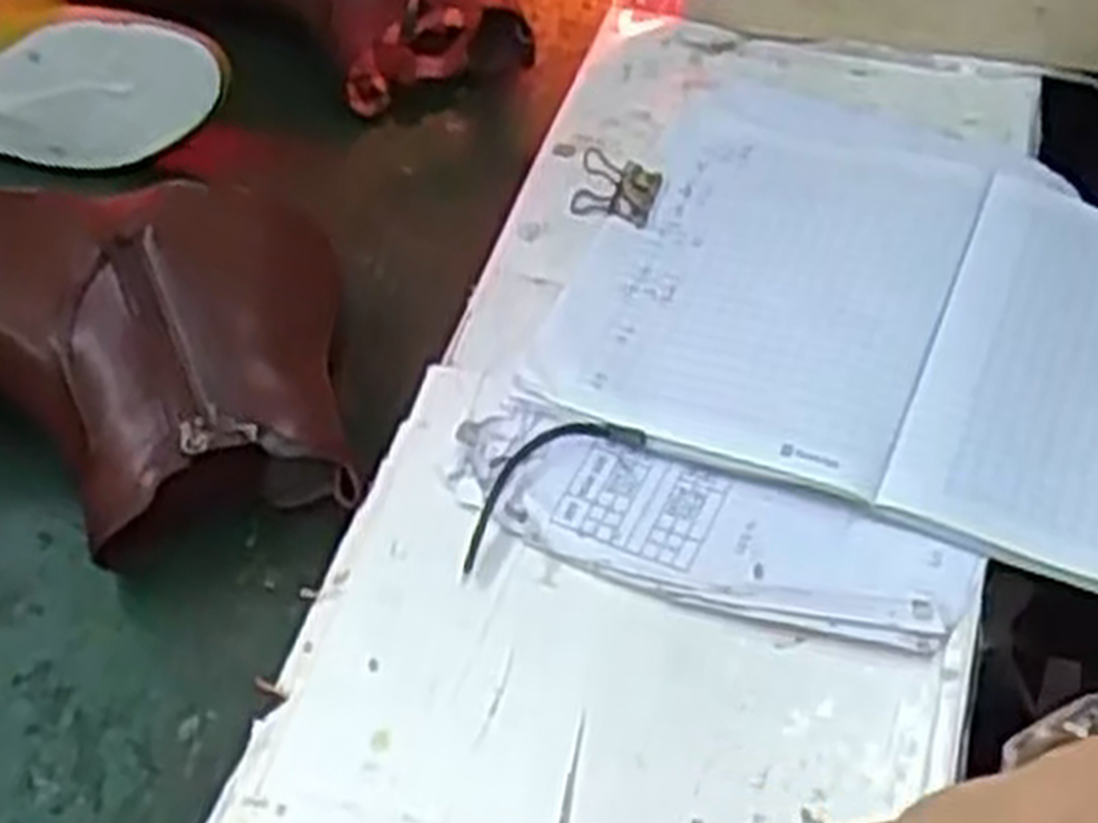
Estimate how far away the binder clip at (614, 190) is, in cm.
69.5
